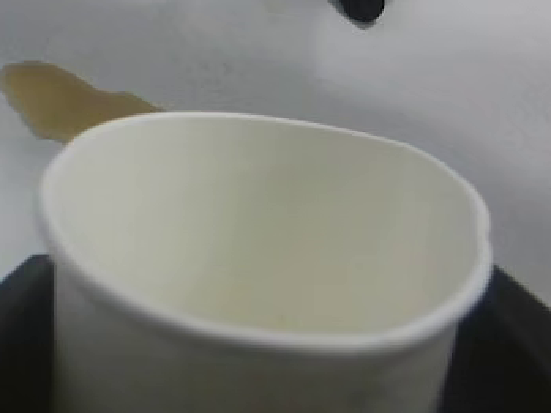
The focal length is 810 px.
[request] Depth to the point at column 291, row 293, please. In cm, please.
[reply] 13.2 cm from the camera.
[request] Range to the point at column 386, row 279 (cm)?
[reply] Maybe 12.4 cm.
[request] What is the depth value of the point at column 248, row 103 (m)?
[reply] Its depth is about 0.262 m.
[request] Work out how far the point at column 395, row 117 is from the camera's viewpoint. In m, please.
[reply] Looks like 0.269 m.
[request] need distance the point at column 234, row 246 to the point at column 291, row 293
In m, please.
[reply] approx 0.012 m
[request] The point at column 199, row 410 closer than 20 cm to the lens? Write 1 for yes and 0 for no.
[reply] 1
